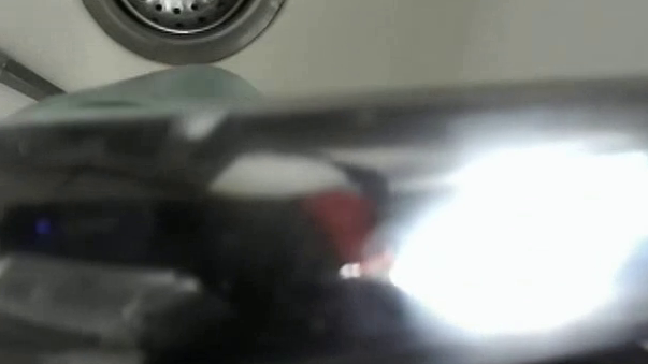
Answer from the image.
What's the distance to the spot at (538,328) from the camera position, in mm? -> 83 mm
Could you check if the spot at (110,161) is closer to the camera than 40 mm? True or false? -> false
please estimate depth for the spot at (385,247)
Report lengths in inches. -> 3.0 in
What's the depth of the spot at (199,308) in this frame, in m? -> 0.073 m
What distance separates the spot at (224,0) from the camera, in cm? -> 41.7 cm
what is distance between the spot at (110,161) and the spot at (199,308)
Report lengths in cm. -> 1.6 cm
